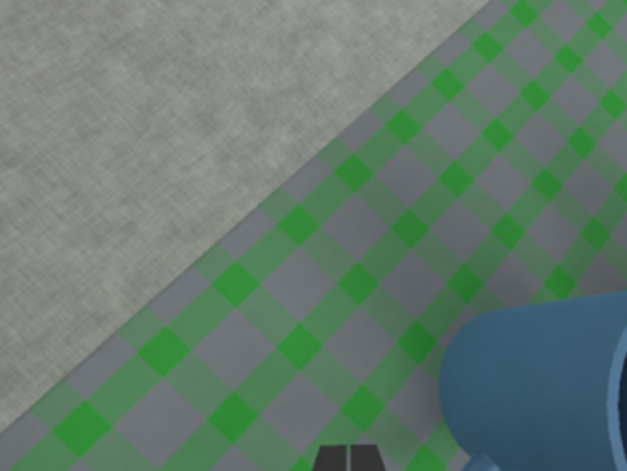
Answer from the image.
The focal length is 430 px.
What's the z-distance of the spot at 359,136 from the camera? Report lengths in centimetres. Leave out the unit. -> 20.4
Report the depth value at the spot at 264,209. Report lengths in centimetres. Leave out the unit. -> 18.8
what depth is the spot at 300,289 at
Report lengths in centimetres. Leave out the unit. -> 18.2
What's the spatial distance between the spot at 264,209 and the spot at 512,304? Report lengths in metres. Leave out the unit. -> 0.124
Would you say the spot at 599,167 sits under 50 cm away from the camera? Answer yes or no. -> Yes
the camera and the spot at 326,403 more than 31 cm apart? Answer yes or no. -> No
